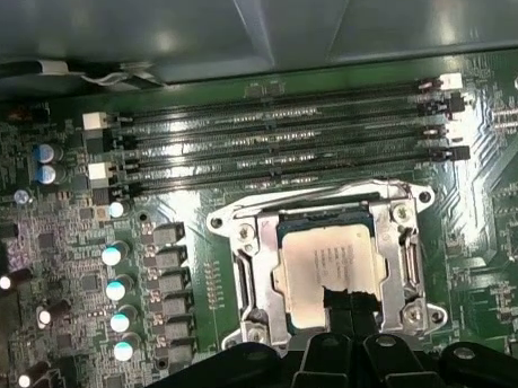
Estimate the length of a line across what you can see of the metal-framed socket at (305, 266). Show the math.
True size: about 8.3 cm
Edge pixels: (234, 273), (420, 255)
Size in pixels = sqrt((420 - 234)^2 + (273 - 255)^2) = 187 px
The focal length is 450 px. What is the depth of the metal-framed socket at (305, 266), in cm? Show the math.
Distance = focal length * true size / size in pixels = 450 * 8.3 / 187 = 20.0 cm
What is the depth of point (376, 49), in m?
0.187
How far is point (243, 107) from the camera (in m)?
0.200
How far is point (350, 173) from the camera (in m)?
0.204
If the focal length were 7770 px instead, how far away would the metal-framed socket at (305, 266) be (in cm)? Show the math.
Distance = focal length * true size / size in pixels = 7770 * 8.3 / 187 = 344.9 cm
